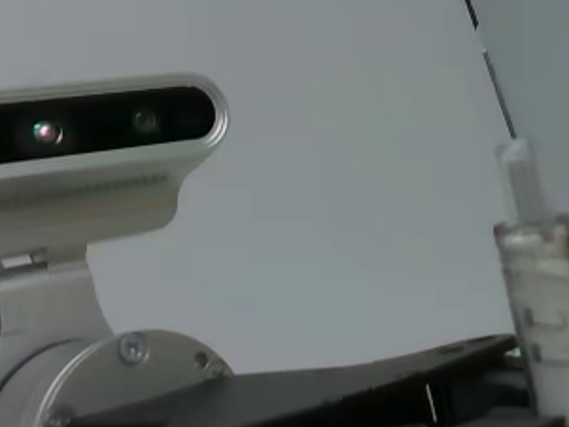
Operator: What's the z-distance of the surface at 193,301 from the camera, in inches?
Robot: That's 33.6 in.
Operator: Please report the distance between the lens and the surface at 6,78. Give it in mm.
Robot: Roughly 807 mm.
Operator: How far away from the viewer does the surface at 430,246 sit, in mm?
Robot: I'd say 895 mm.
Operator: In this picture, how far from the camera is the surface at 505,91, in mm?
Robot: About 882 mm.
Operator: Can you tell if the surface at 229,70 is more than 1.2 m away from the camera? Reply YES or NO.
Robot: NO
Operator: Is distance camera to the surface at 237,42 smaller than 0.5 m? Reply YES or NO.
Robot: NO
